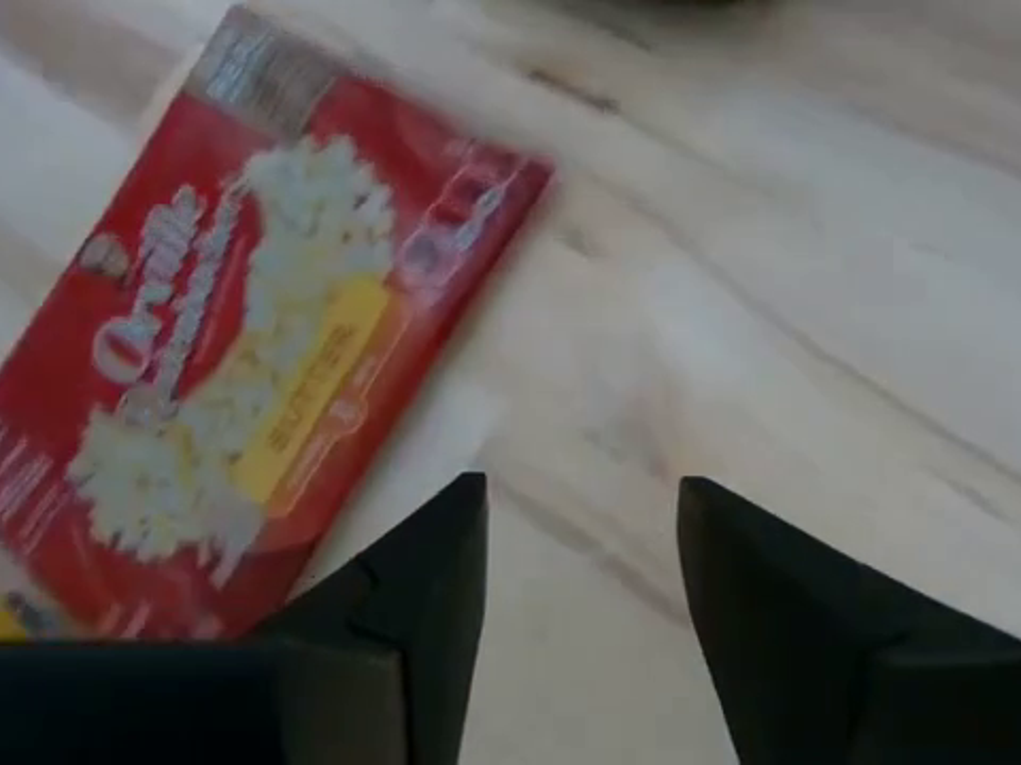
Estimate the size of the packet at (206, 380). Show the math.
Actual span ~ 15.7 cm
Edge pixels: (58, 604), (396, 94)
Apparent span = sqrt((396 - 58)**2 + (604 - 94)**2) = 612 px
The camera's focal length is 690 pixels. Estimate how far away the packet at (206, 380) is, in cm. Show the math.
Depth = focal length * actual span / apparent span = 690 * 15.7 / 612 = 17.7 cm
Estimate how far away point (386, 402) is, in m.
0.170
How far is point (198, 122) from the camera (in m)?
0.187
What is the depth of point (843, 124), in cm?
17.3
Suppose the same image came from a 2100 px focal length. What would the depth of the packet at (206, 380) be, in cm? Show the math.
Depth = focal length * actual span / apparent span = 2100 * 15.7 / 612 = 53.9 cm
